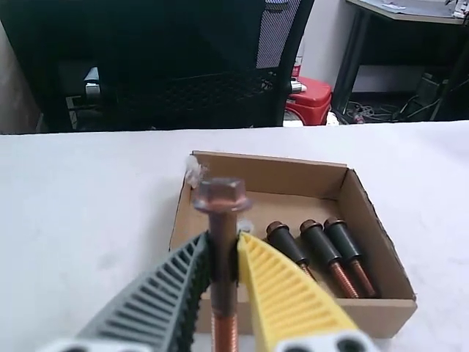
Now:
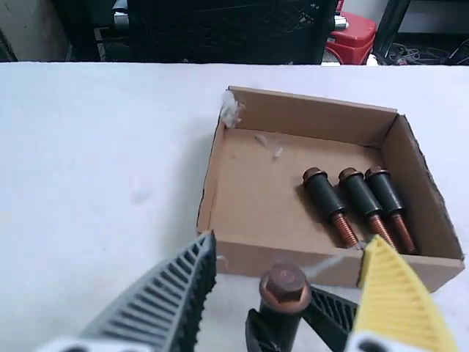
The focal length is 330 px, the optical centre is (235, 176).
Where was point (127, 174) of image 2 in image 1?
[94, 240]
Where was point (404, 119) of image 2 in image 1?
[354, 173]
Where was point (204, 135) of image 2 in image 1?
[169, 197]
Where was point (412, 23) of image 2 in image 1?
[364, 83]
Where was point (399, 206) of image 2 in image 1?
[357, 253]
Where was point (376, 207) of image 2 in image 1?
[335, 256]
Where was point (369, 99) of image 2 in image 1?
[324, 155]
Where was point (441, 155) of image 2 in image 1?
[393, 203]
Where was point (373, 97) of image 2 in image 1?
[327, 153]
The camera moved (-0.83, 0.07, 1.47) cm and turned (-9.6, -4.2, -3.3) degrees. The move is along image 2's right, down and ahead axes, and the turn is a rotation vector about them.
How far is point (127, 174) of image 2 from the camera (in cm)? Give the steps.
Same point in image 1: (94, 240)
Lens distortion: small
With the camera's turn undone = (94, 240) rotated by (9.6, 4.2, 3.3) degrees = (122, 176)
Disparity in x = 122 - 127 = -5 px, too small to triangulate
Estimated depth: about 25.6 cm
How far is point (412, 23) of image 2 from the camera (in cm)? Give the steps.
Same point in image 1: (364, 83)
Lens distortion: small
With the camera's turn undone = (364, 83) rotated by (9.6, 4.2, 3.3) degrees = (410, 25)
Disparity in x = 410 - 412 = -2 px, too small to triangulate
Estimated depth: about 157.3 cm
